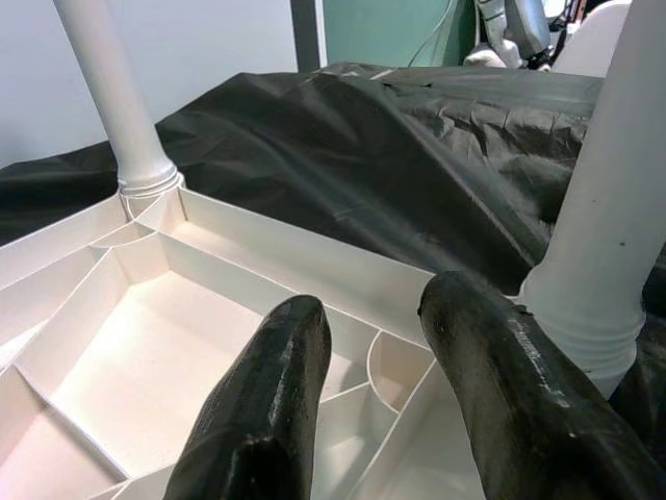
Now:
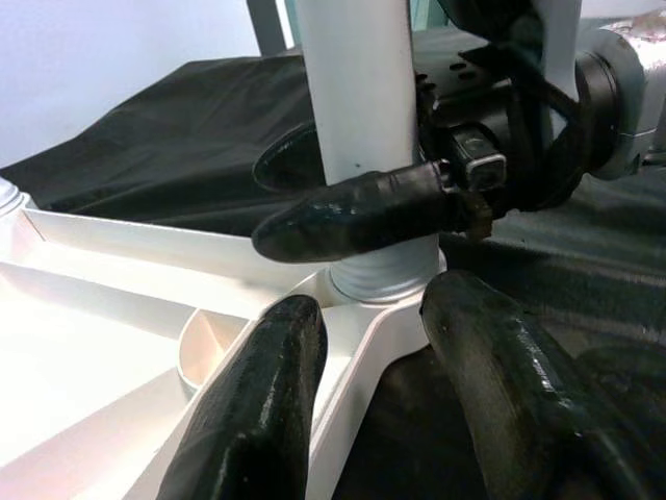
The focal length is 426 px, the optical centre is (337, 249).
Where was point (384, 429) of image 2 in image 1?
hidden
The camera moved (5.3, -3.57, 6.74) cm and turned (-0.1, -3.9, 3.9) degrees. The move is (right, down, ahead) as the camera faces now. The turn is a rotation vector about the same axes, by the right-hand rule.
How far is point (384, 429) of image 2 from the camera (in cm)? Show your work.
In image 1: hidden, so can't triangulate
Depth ≈ 18.5 cm
